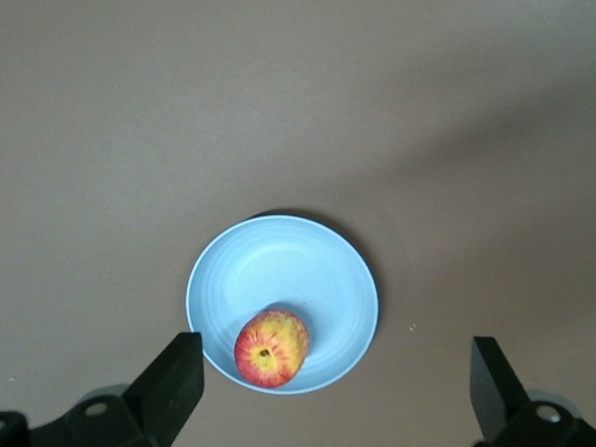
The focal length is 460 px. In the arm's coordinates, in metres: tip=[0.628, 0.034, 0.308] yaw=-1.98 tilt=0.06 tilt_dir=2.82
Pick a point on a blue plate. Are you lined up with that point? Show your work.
Blue plate: at (288, 262)
Spot straight below the gripper: (355, 206)
Offset right in the picture: about -0.073 m
Offset up in the picture: about -0.059 m
Picture right, in the arm's axes = (cos(yaw), sin(yaw)) = (cos(-1.98), sin(-1.98)) = (-0.398, -0.917)
Picture up, in the arm's axes = (-sin(yaw), cos(yaw)) = (0.917, -0.398)
Move = offset right * picture right + offset up * picture up = -0.073 * (-0.398, -0.917) + (-0.059) * (0.917, -0.398) = (-0.025, 0.090) m
Target = tip + move = (0.628, 0.034) + (-0.025, 0.090) = (0.603, 0.124) m
Distance to move = sqrt((-0.025)^2 + 0.090^2) = 0.093 m
Lined up (within 0.02 m)? 0.093 >= 0.02, so no
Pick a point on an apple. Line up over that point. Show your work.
Apple: at (273, 341)
Spot straight below the gripper: (355, 206)
Offset right in the picture: about -0.081 m
Offset up in the picture: about -0.121 m
Picture right, in the arm's axes = (cos(yaw), sin(yaw)) = (cos(-1.98), sin(-1.98)) = (-0.398, -0.917)
Picture up, in the arm's axes = (-sin(yaw), cos(yaw)) = (0.917, -0.398)
Move = offset right * picture right + offset up * picture up = -0.081 * (-0.398, -0.917) + (-0.121) * (0.917, -0.398) = (-0.079, 0.122) m
Target = tip + move = (0.628, 0.034) + (-0.079, 0.122) = (0.549, 0.156) m
Distance to move = sqrt((-0.079)^2 + 0.122^2) = 0.145 m
Lined up to begin with (within 0.02 m)? 0.145 >= 0.02, so no
